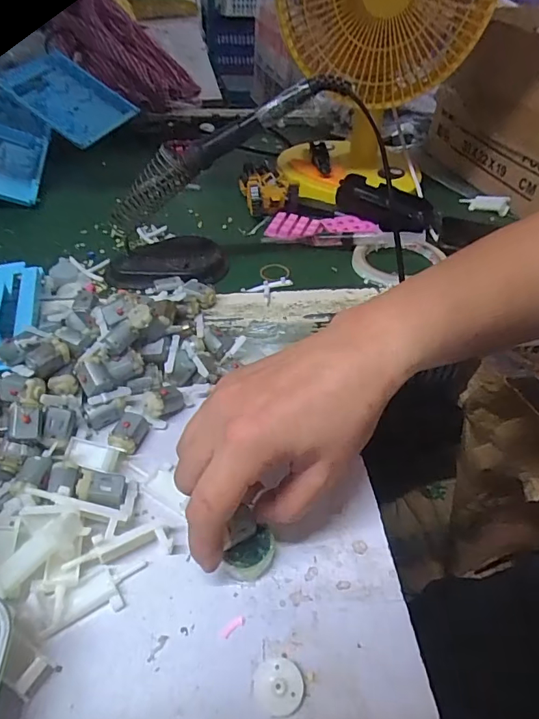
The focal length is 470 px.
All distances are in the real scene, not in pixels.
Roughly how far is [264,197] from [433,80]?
0.22m

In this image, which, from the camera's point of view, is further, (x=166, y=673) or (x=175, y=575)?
(x=175, y=575)

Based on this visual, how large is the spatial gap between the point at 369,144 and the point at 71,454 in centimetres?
57.5

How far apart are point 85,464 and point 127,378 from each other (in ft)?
0.22

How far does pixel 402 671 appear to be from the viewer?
0.23 meters

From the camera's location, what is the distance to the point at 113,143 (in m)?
0.68

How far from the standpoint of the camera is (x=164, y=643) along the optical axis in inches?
9.39

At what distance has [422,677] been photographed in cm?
23.3

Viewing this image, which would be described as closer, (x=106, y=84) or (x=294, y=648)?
(x=294, y=648)

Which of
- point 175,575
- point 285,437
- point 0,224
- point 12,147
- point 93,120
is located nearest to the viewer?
point 285,437

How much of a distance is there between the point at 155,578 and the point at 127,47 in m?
0.83

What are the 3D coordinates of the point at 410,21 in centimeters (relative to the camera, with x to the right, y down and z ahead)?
(14.0, -33.5, 47.0)

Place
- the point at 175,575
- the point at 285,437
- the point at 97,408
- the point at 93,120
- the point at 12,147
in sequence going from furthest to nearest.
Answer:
the point at 93,120 → the point at 12,147 → the point at 97,408 → the point at 175,575 → the point at 285,437

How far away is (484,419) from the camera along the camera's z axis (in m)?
0.53

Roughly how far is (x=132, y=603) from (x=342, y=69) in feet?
1.75

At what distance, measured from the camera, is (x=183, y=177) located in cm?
40.1

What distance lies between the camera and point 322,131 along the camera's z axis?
0.80 meters

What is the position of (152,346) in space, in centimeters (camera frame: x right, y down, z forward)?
(-8.9, -1.0, 35.7)

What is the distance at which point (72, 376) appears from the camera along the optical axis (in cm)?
32.7

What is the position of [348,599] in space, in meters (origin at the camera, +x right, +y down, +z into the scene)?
(0.043, 0.132, 0.258)

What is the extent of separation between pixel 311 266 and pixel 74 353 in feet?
0.86

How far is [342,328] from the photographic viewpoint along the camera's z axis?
0.25 meters

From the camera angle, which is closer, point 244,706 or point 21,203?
point 244,706
